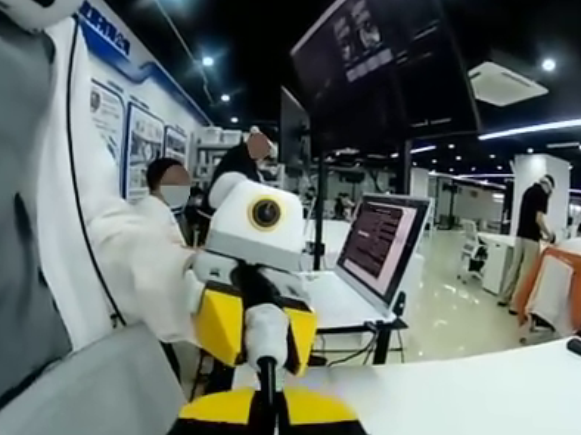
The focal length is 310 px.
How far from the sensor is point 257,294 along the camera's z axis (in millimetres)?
200

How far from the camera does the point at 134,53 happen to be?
98.09 inches

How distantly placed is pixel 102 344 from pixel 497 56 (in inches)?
129.85

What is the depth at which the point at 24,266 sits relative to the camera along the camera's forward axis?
0.189 m

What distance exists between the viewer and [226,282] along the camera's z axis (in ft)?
0.638

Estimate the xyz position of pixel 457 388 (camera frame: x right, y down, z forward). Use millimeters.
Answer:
(374, 358, 529)

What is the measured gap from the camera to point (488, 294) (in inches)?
135.33

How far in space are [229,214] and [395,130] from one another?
1.573 feet

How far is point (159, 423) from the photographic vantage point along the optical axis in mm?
284

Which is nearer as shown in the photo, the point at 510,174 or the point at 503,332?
the point at 503,332

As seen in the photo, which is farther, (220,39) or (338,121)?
(220,39)

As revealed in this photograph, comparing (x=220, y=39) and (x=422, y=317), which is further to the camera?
(x=220, y=39)

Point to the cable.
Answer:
(267, 376)

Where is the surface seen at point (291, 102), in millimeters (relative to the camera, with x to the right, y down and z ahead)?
(9, -590, 1515)

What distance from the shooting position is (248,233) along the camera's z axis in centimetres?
23.8

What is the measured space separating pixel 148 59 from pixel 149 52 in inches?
4.87

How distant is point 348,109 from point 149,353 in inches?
26.83

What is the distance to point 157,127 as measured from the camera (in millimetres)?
3138
